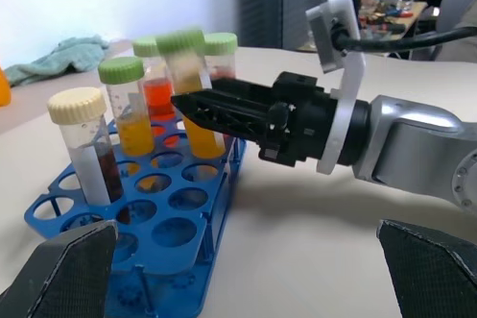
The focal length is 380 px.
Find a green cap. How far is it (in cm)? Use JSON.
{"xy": [123, 69], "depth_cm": 27.3}
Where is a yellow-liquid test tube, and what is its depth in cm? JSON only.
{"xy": [180, 47], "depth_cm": 25.9}
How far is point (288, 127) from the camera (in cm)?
25.5
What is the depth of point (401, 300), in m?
0.09
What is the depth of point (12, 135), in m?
0.49
